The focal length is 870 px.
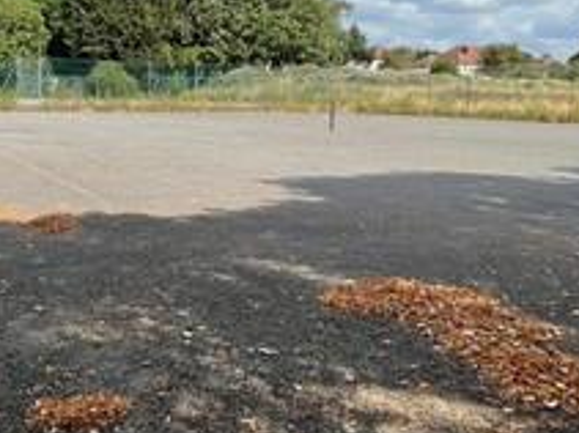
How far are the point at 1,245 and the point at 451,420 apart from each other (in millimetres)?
4429

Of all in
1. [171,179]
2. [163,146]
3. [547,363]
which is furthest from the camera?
[163,146]

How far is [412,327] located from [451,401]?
1.12 meters

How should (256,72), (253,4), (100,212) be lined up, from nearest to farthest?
(100,212) < (256,72) < (253,4)

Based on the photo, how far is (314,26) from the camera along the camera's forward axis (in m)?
64.3

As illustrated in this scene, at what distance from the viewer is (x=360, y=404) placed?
4.13 metres

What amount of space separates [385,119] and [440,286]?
2823 centimetres

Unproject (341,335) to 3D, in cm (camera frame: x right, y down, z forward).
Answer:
(27, 66, 511)

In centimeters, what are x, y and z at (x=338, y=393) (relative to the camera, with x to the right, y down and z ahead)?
(21, 81, 425)

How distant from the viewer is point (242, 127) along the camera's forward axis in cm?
2699

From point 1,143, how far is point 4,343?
14318mm

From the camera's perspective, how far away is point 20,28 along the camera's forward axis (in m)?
50.0

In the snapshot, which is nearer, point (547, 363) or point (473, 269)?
point (547, 363)

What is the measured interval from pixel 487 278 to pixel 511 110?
1157 inches

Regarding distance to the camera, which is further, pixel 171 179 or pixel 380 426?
pixel 171 179

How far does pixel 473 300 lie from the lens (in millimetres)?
5989

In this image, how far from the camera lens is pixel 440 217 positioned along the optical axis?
9608 mm

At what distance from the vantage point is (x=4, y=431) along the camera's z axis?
3565mm

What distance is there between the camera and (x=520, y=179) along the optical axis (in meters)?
13.5

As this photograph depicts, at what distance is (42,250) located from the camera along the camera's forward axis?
6976 millimetres

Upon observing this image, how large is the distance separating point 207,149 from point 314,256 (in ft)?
35.9

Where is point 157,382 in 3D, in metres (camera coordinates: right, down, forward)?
(-0.64, 0.78, 4.22)

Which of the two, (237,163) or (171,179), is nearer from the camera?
(171,179)
